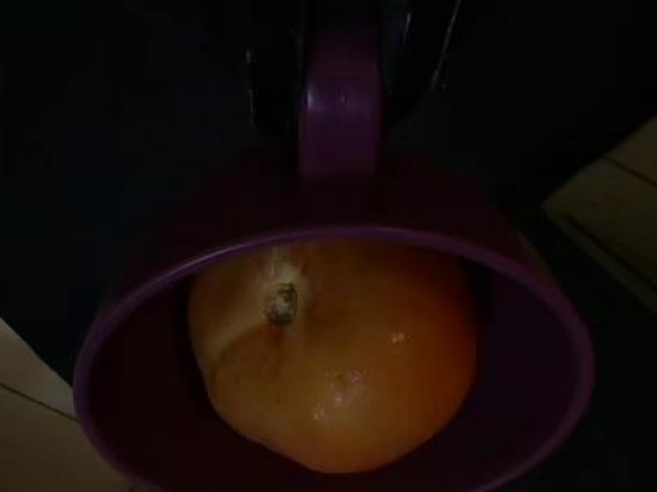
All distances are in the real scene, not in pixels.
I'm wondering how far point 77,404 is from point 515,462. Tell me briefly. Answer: Close to 82 millimetres.
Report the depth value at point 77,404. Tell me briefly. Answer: Maybe 110 millimetres.
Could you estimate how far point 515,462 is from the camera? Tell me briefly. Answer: Around 131 millimetres.
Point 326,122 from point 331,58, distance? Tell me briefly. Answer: ~8 millimetres
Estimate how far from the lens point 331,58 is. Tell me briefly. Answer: Roughly 75 millimetres.
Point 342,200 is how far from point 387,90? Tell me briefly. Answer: About 15 millimetres.
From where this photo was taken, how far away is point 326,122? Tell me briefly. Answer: 78 millimetres.
